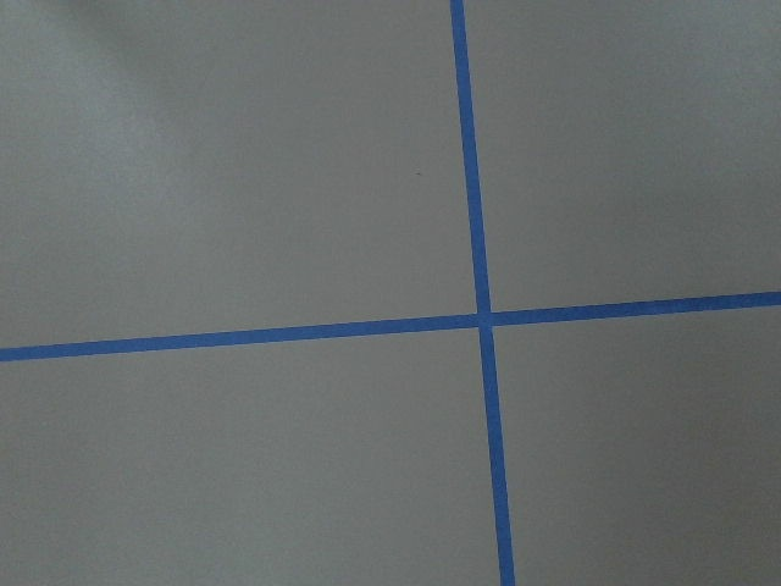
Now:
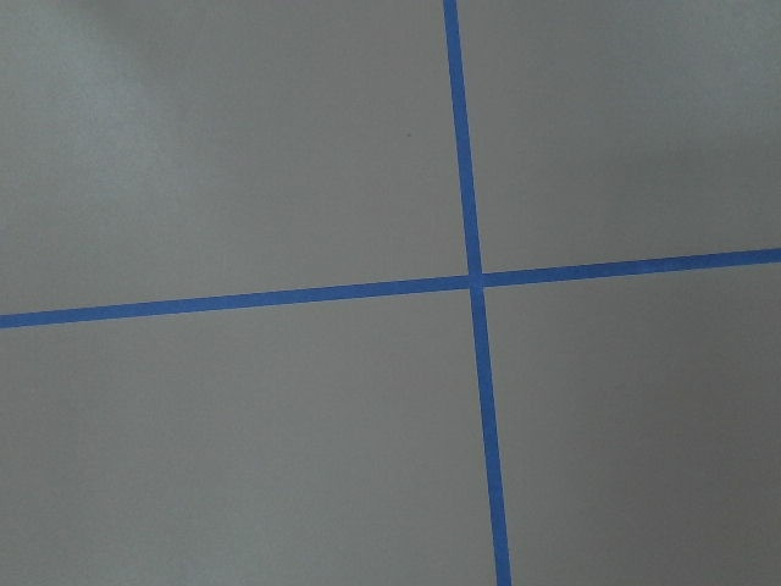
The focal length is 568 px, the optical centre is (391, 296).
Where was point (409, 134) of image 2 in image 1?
[419, 173]
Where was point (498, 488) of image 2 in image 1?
[506, 528]
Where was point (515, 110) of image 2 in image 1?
[525, 150]
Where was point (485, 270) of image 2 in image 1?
[494, 309]
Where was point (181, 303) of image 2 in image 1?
[191, 338]
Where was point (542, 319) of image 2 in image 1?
[550, 358]
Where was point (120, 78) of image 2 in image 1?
[133, 114]
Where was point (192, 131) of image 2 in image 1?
[204, 167]
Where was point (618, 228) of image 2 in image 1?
[626, 269]
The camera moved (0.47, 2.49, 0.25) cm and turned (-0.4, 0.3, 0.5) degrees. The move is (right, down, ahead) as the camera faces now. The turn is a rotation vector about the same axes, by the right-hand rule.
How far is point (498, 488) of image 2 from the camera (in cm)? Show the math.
Same point in image 1: (506, 528)
Lens distortion: small
With the camera's turn undone = (506, 528) rotated by (0.4, -0.3, -0.5) degrees = (505, 522)
Parallax in y = 522 − 488 = 34 px
Pixels from centre = 522 − 296 = 226 px
Depth = (focal length × move down − pixels from centre × move ahead) / parallax = (568 × 2.49 − 226 × 0.25) / 34 = (1414.32 − 56.5) / 34 = 1357.82 / 34 = 39.9 cm
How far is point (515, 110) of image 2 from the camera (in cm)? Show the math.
Same point in image 1: (525, 150)
Lens distortion: small
With the camera's turn undone = (525, 150) rotated by (0.4, -0.3, -0.5) degrees = (521, 145)
Parallax in y = 145 − 110 = 35 px
Pixels from centre = 145 − 296 = -151 px
Depth = (focal length × move down − pixels from centre × move ahead) / parallax = (568 × 2.49 − (-151) × 0.25) / 35 = (1414.32 − (-37.75)) / 35 = 1452.07 / 35 = 41.5 cm
